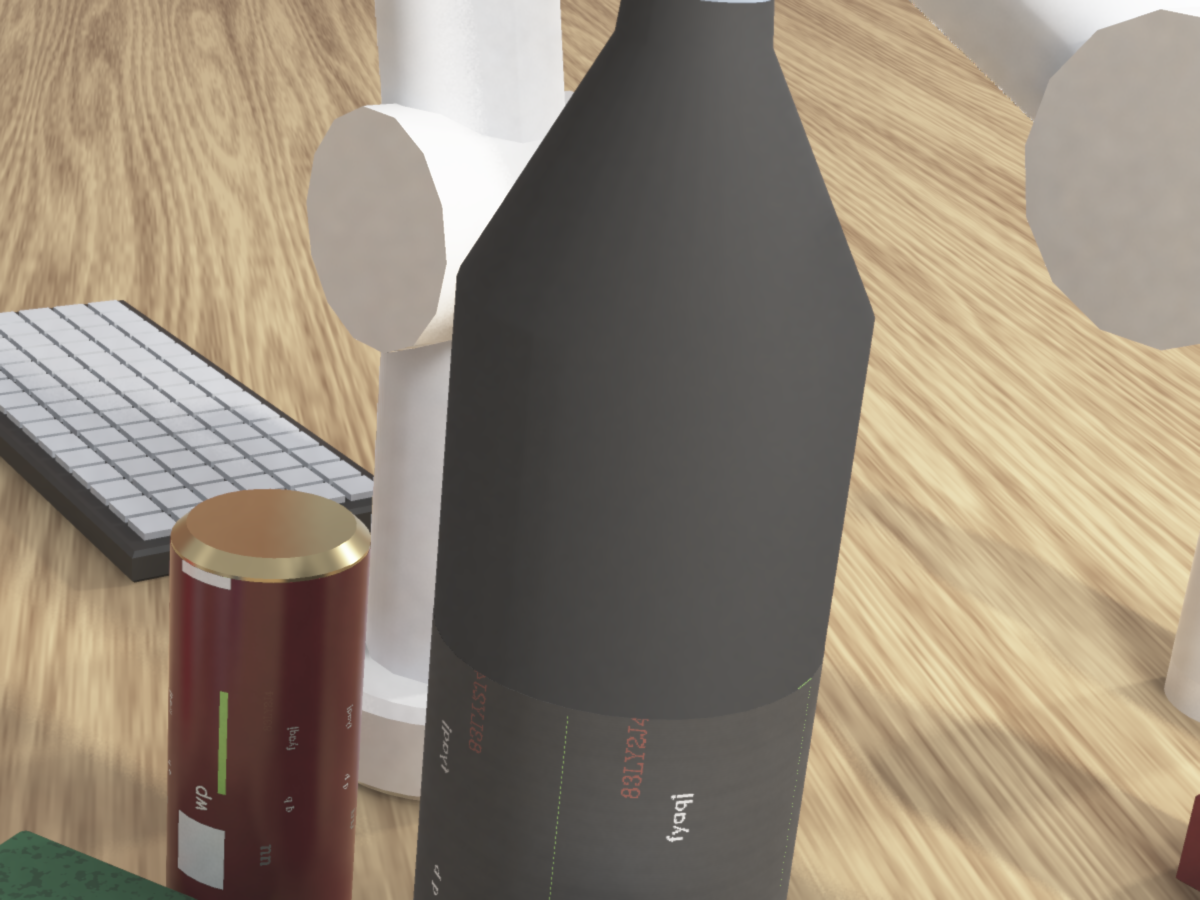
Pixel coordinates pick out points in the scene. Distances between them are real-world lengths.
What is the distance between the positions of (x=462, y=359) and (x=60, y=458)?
0.488 meters

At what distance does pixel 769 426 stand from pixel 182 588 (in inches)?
7.70

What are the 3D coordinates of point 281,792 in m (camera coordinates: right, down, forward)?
(-0.085, 0.092, 0.515)

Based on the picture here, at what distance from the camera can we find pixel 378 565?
0.641 metres

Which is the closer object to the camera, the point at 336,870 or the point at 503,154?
the point at 336,870

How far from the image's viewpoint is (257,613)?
1.620 feet

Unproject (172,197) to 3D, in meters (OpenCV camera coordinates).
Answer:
(-0.291, -0.172, 1.308)

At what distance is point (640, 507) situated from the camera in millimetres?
374

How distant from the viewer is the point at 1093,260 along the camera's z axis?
444 mm

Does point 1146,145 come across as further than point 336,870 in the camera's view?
No

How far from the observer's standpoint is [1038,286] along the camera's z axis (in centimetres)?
130.3

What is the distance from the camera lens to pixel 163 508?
80.0cm

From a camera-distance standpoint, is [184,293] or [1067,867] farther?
[184,293]

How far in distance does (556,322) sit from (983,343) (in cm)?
84.0

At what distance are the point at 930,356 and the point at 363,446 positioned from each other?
380mm

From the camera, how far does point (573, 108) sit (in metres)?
0.382

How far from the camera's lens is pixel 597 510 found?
1.233ft
